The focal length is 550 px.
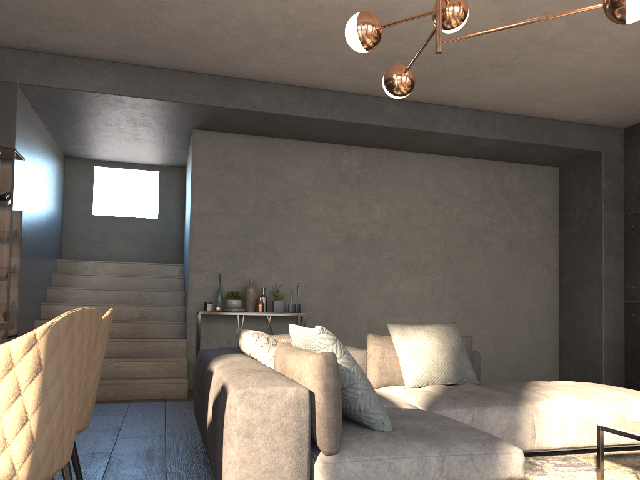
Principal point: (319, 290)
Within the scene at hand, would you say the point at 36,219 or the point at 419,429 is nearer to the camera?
the point at 419,429

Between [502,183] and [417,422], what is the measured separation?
5305 millimetres

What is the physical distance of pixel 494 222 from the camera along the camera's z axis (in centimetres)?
683

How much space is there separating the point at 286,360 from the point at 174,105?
3785mm

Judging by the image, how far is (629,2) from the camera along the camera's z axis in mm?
2143

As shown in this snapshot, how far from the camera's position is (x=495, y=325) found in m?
6.79

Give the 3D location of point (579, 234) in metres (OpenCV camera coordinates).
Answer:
(3.16, -0.68, 6.73)

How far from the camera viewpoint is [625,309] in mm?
6399

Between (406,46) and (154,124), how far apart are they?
271 cm

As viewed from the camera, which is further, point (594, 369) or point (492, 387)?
point (594, 369)

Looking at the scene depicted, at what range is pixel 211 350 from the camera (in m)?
3.40

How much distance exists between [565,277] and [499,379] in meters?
1.55

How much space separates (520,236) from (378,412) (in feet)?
17.9

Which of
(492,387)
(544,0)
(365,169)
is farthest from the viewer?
(365,169)

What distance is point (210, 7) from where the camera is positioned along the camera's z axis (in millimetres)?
4057

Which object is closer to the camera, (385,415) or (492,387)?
(385,415)

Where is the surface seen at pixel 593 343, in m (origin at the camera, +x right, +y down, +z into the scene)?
(3.20, 0.62, 6.46)

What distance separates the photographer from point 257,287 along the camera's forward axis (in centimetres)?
600

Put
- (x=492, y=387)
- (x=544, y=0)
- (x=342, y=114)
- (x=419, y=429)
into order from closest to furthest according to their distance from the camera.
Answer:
(x=419, y=429) → (x=492, y=387) → (x=544, y=0) → (x=342, y=114)

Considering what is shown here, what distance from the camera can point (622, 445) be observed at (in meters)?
3.28

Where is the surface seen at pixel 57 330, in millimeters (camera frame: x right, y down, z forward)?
(-624, 95, 1314)

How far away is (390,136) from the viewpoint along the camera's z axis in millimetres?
5997

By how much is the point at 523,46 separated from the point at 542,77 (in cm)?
71
